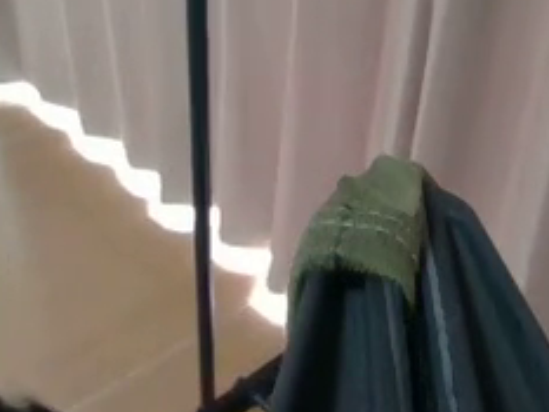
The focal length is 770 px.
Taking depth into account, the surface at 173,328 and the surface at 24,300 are 0.27m apart.
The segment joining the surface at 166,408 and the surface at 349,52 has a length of 0.58m.
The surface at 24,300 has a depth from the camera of 1.33m.
